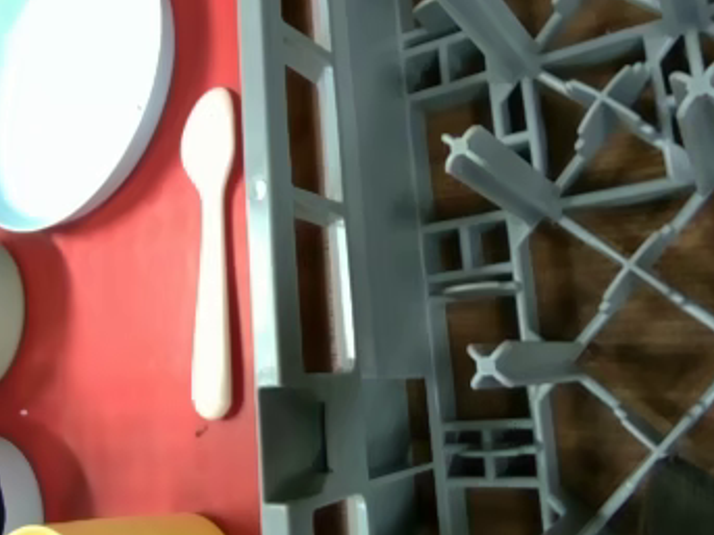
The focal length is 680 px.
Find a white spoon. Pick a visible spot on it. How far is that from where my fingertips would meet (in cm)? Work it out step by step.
Where the fingertips would meet: at (320, 487), depth ≈ 9.5 cm
White spoon: at (211, 128), depth ≈ 32.7 cm
Ahead = object depth - fingertip depth = 32.7 - 9.5 = 23.2 cm
Right of the fingertips ≈ -5.4 cm
Down from the fingertips ≈ -8.9 cm
Distance = √(ahead² + right² + down²) = √(23.2² + (-5.4)² + (-8.9)²) = 25.4 cm
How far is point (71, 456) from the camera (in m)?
0.358
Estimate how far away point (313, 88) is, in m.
0.226
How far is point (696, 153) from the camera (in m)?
0.170
